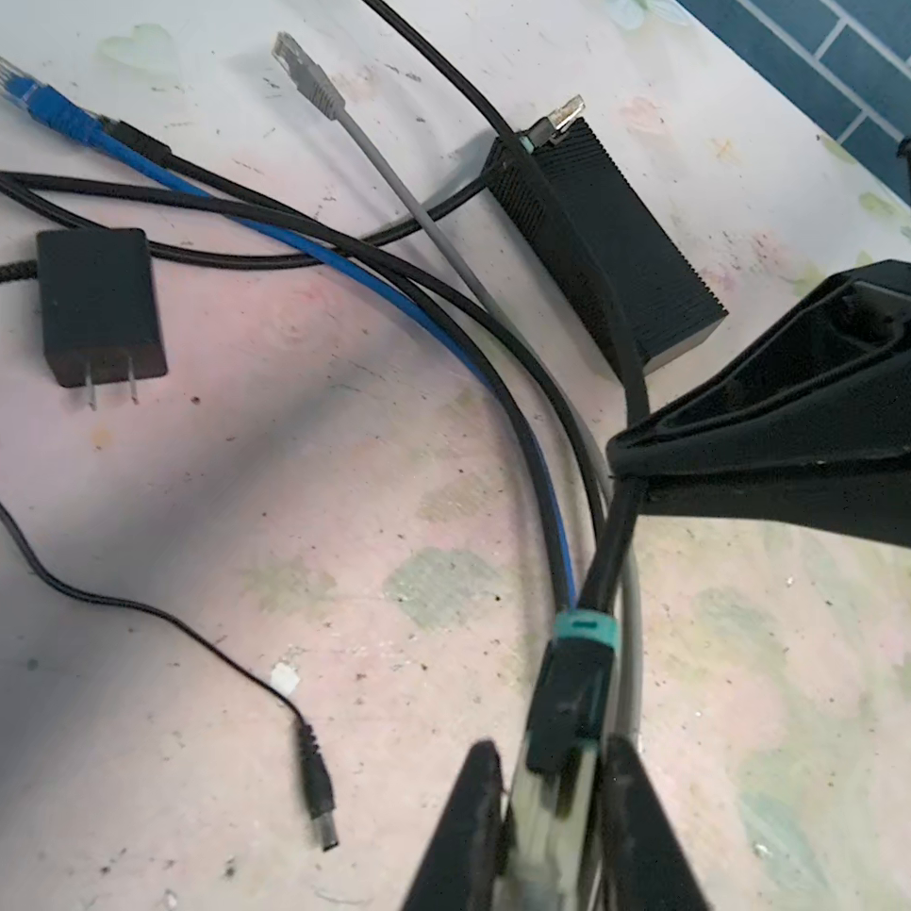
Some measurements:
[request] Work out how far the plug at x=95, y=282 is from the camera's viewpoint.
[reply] That's 231 mm.
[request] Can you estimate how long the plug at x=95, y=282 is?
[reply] It comes to about 55 mm.
